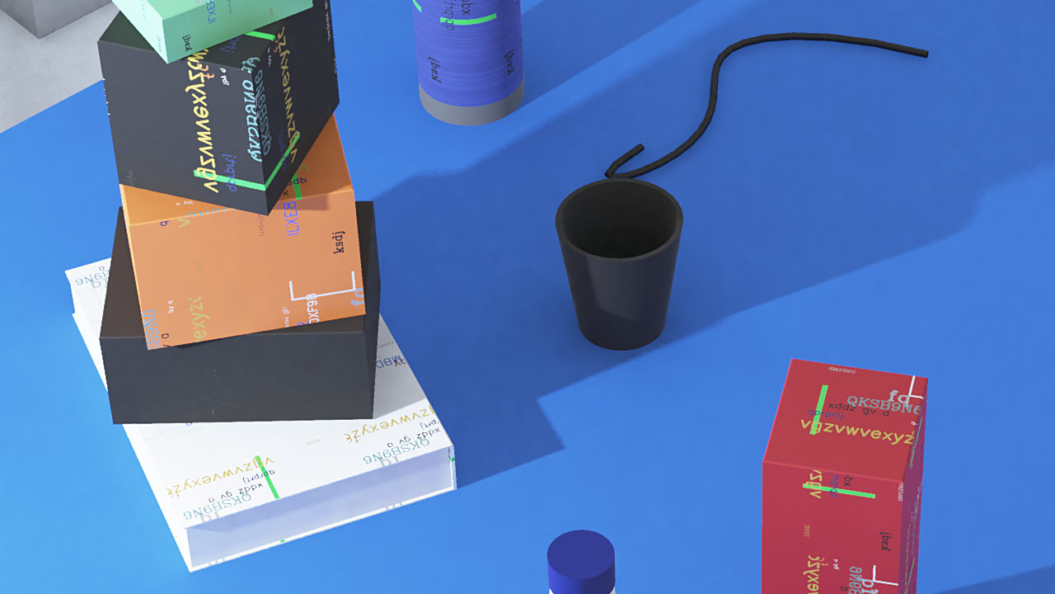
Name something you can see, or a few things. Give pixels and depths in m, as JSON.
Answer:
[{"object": "cup", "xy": [620, 259], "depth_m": 1.889}]

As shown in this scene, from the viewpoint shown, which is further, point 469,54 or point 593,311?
point 469,54

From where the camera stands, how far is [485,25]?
6.731 ft

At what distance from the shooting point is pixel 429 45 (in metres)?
2.071

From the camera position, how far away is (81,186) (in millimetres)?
2072

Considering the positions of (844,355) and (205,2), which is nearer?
(205,2)

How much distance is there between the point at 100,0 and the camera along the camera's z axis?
11.552 ft

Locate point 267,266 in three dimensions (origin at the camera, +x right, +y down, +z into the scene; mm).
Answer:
(-136, -16, 1793)

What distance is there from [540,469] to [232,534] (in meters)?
0.176

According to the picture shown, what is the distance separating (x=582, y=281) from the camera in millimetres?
1913

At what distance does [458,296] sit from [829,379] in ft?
1.287

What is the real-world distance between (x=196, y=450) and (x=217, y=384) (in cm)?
3.8

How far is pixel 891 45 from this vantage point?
213.7cm

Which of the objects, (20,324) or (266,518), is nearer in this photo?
(266,518)

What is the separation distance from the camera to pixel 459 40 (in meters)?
2.057

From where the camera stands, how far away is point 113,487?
188.2 cm

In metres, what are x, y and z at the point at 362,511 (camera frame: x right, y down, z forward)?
(-0.090, 0.116, 1.855)
